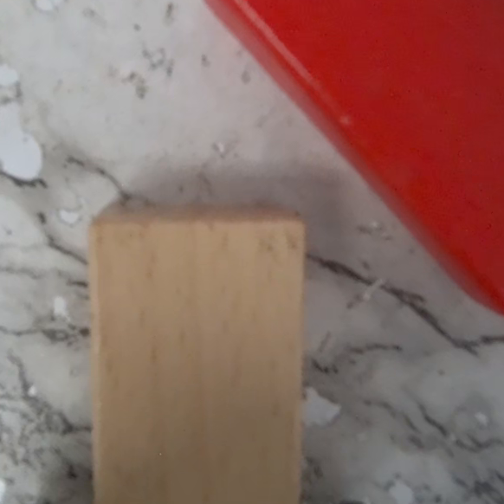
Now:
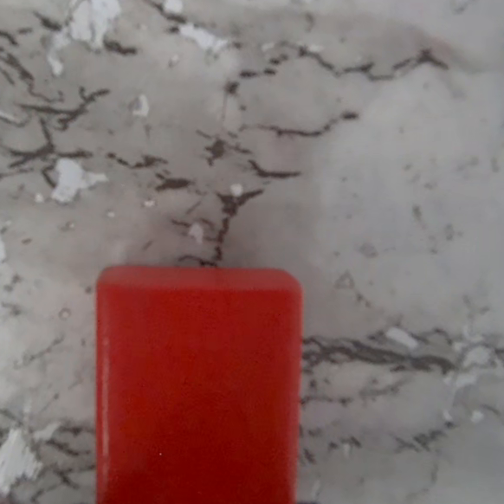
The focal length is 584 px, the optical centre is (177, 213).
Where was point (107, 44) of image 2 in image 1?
out of view
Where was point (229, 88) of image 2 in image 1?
out of view
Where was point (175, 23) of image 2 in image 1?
out of view
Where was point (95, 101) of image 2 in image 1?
out of view
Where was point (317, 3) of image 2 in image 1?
out of view
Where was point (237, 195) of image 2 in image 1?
out of view
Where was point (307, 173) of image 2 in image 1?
out of view
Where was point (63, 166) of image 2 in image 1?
out of view
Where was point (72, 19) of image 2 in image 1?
out of view
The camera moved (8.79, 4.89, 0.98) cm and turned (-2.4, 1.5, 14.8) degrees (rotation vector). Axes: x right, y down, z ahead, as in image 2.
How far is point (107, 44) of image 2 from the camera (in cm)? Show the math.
In image 1: out of view, so can't triangulate
Depth: about 9.3 cm
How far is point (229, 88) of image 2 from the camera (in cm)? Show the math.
In image 1: out of view, so can't triangulate
Depth: about 9.5 cm
